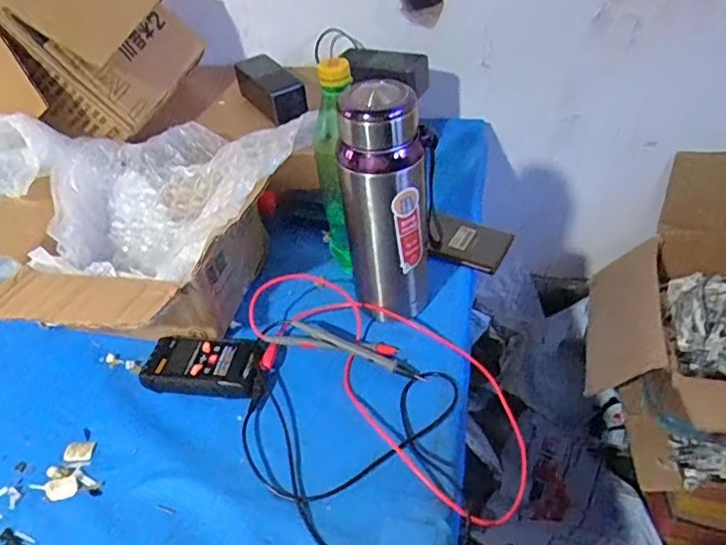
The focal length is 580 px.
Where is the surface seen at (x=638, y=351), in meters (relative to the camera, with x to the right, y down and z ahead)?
(0.447, 0.128, 0.935)

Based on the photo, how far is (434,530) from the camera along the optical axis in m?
0.45

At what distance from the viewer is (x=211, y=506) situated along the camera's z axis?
47.5 centimetres

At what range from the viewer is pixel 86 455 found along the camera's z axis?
0.52 meters

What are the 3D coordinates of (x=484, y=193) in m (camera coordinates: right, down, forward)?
(0.233, -0.151, 1.105)

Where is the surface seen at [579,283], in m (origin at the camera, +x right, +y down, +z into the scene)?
(0.412, 0.022, 1.099)

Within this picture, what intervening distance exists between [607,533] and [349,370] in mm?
694

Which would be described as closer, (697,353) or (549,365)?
(697,353)

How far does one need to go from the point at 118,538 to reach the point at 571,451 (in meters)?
0.82

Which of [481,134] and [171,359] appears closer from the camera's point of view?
[171,359]

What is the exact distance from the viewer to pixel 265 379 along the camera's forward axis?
0.55 metres

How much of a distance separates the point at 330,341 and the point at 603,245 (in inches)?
38.41

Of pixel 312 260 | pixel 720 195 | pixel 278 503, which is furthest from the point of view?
pixel 720 195

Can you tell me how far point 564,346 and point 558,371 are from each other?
48 mm

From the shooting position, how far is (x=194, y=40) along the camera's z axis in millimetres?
825

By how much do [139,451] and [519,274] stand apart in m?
0.71

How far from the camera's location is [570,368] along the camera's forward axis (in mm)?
1075

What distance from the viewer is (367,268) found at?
584 mm

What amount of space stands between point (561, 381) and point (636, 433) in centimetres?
17.3

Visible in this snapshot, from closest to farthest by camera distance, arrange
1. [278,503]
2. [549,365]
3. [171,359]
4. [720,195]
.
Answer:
[278,503]
[171,359]
[720,195]
[549,365]

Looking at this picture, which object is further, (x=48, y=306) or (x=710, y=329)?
(x=710, y=329)

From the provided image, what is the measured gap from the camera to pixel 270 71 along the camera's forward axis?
2.776ft

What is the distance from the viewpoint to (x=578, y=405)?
3.480 ft
